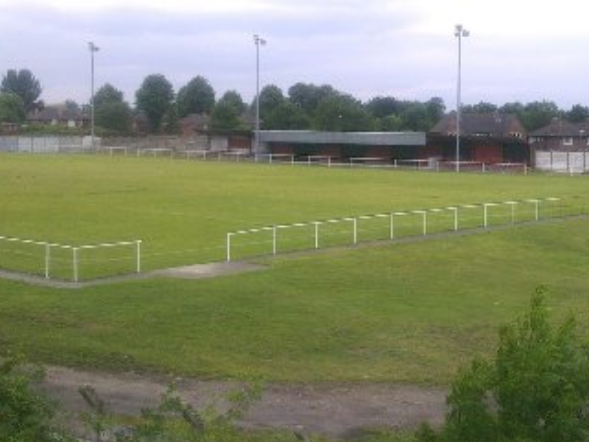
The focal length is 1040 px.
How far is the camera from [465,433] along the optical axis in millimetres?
6429

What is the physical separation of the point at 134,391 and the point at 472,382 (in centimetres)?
1009

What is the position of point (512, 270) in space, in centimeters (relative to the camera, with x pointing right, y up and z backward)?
(582, -133, -2752)

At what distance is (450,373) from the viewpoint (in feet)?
56.4

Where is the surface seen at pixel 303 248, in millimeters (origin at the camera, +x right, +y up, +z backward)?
(269, -785, -29876)

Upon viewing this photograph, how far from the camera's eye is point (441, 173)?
235ft

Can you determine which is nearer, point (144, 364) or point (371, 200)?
point (144, 364)

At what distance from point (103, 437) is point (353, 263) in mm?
17681

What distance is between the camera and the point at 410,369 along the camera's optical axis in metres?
17.4

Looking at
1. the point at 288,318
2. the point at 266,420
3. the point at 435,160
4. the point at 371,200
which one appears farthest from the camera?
the point at 435,160

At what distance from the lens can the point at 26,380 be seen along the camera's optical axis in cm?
948

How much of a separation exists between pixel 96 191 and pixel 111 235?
1789 cm

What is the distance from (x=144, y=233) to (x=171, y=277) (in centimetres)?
960

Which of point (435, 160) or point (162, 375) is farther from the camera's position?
point (435, 160)

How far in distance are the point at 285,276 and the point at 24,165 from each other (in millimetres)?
53742

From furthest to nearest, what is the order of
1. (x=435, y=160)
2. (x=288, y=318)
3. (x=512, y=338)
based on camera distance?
(x=435, y=160) > (x=288, y=318) > (x=512, y=338)

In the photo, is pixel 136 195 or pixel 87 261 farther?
pixel 136 195

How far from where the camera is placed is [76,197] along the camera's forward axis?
1880 inches

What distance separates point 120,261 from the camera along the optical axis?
27.5 metres

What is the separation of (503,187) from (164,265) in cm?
3161

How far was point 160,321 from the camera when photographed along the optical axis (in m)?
20.5

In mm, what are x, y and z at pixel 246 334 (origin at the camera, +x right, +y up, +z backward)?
(-882, -2124, -19672)

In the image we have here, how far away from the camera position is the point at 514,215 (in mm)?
38327
